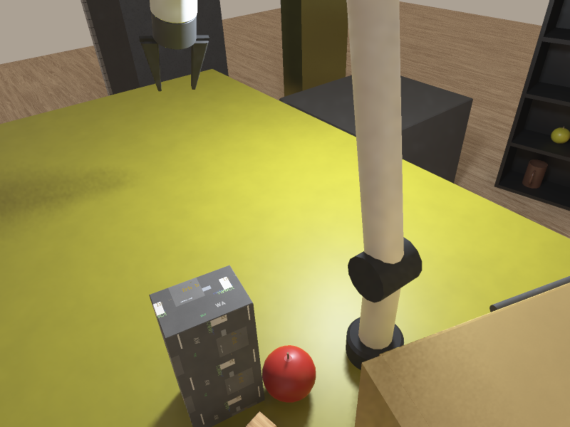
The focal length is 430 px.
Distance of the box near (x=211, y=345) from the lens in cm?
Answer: Roughly 43.0 cm
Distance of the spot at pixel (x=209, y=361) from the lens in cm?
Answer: Roughly 44.0 cm
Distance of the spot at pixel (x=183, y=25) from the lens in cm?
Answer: Roughly 67.9 cm
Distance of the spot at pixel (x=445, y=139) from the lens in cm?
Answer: Roughly 167.1 cm
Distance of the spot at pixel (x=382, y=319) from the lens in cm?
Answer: Roughly 50.9 cm
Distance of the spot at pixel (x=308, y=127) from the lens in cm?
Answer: Roughly 114.1 cm
